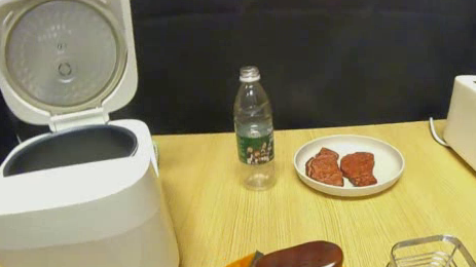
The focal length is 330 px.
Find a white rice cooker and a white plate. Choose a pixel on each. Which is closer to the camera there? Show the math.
White rice cooker: pixel (67, 215), depth: about 22.7 cm
White plate: pixel (345, 143), depth: about 66.9 cm
Comparison: 22.7 < 66.9
Closer to the camera: white rice cooker
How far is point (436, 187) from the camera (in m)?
0.486
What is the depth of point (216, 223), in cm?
45.5
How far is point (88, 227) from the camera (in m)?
0.240
